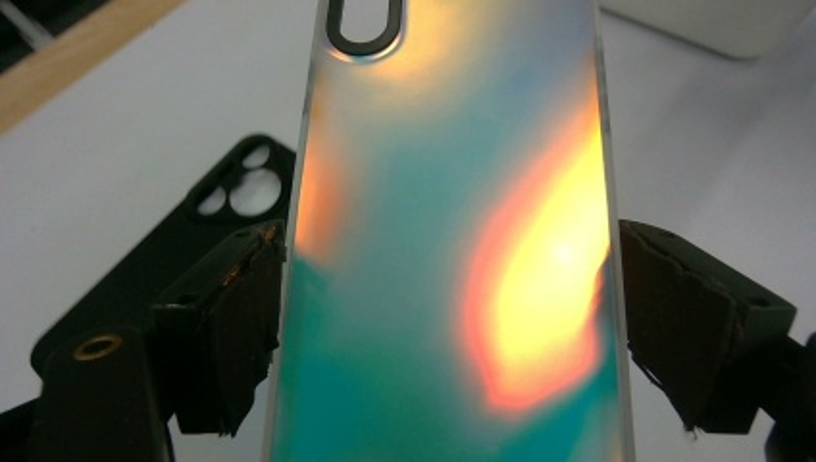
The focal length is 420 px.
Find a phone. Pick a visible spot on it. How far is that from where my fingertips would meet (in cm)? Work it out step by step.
Where the fingertips would meet: pixel (446, 255), depth ~ 11.2 cm
Phone: pixel (455, 355), depth ~ 8.4 cm
Ahead = object depth - fingertip depth = 8.4 - 11.2 = -2.8 cm
Right of the fingertips ~ -0.1 cm
Down from the fingertips ~ 1.8 cm
Distance = sqrt(ahead**2 + right**2 + down**2) = sqrt((-2.8)**2 + (-0.1)**2 + 1.8**2) = 3.3 cm
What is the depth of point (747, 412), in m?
0.073
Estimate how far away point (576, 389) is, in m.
0.081
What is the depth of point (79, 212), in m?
0.243
